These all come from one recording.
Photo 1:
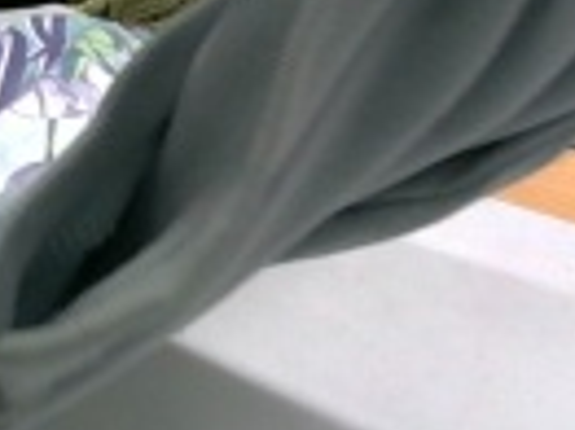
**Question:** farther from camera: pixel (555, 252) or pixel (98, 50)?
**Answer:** pixel (555, 252)

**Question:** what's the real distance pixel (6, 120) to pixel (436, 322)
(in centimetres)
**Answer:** 18.4 centimeters

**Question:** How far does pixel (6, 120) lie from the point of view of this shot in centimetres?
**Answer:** 25.0 centimeters

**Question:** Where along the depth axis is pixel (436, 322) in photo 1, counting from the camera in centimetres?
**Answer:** 36.3 centimeters

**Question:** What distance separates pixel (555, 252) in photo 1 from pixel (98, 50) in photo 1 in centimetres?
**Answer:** 21.1 centimeters

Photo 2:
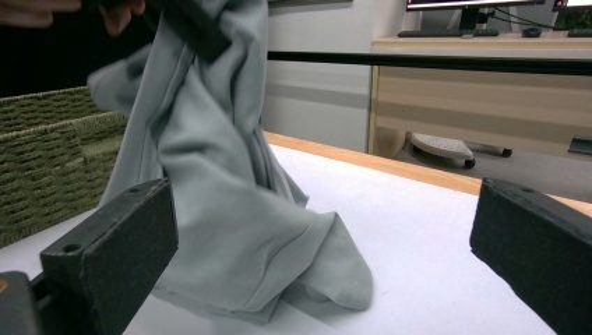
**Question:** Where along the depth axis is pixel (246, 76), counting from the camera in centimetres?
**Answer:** 20.6 centimeters

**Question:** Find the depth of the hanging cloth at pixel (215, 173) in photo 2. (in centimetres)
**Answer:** 19.0 centimeters

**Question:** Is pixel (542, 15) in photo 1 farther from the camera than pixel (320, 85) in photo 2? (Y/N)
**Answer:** N

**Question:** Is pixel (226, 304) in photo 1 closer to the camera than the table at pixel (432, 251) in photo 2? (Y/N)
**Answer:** N

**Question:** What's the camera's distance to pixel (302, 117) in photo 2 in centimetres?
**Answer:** 184.3 centimeters

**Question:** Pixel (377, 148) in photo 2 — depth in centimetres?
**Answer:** 174.4 centimeters

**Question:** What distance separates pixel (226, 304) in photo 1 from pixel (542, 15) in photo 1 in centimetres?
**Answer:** 27.2 centimeters

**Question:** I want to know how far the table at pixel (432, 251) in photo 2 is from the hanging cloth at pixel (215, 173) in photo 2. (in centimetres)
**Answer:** 23.9 centimeters

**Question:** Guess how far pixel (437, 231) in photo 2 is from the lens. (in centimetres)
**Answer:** 33.8 centimeters

